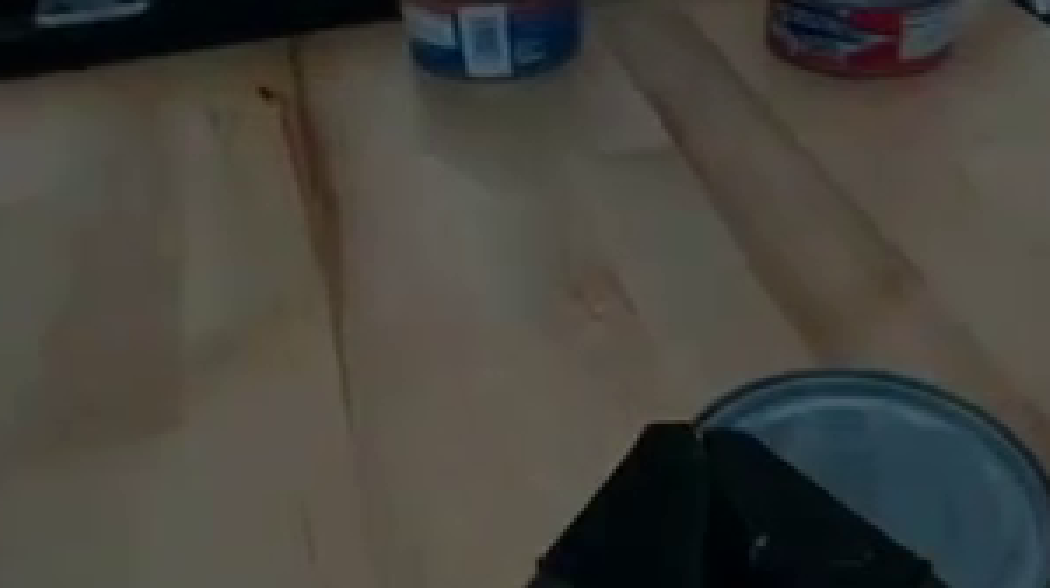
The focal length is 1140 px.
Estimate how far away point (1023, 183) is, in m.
0.413
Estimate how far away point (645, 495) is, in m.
0.088
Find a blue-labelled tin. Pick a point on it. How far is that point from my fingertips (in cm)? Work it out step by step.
Where the fingertips would meet: at (718, 488), depth ≈ 11.0 cm
Blue-labelled tin: at (491, 15), depth ≈ 47.5 cm
Ahead = object depth - fingertip depth = 47.5 - 11.0 = 36.5 cm
Right of the fingertips ≈ -6.1 cm
Down from the fingertips ≈ -13.4 cm
Distance = √(ahead² + right² + down²) = √(36.5² + (-6.1)² + (-13.4)²) = 39.4 cm
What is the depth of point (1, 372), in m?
0.346
